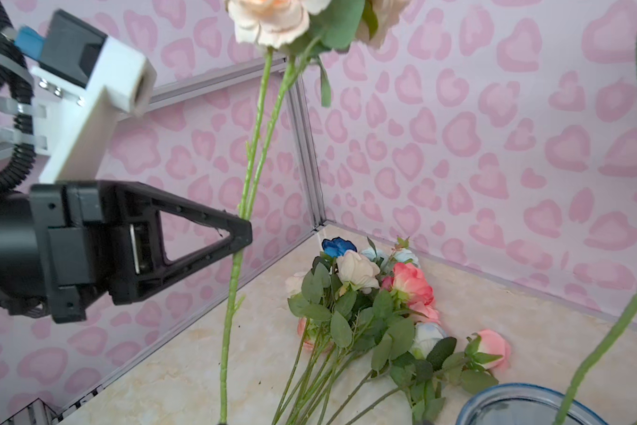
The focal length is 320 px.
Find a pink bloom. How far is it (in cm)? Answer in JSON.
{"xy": [410, 283], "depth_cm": 53.3}
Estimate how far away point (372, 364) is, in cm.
47.4
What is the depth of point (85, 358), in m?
0.630
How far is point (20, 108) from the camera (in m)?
0.171
